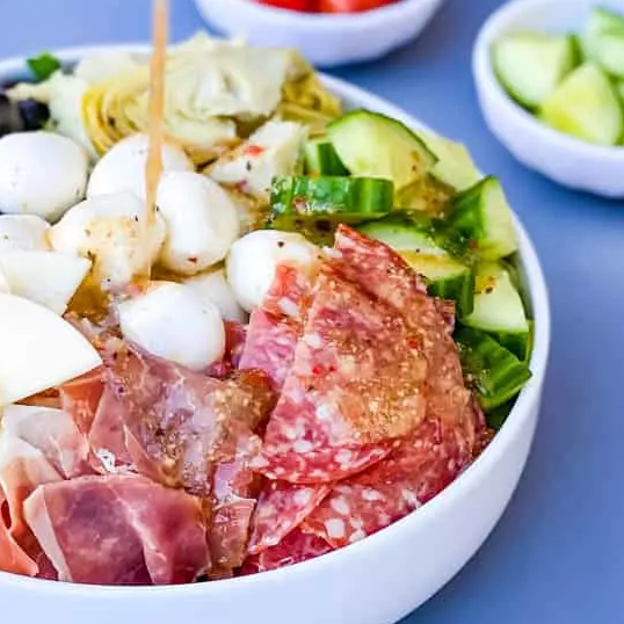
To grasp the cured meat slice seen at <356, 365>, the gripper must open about 2 inches.
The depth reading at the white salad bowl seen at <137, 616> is 24 inches.
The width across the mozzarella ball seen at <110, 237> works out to 1 inch.
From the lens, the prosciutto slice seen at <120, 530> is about 25 inches away.
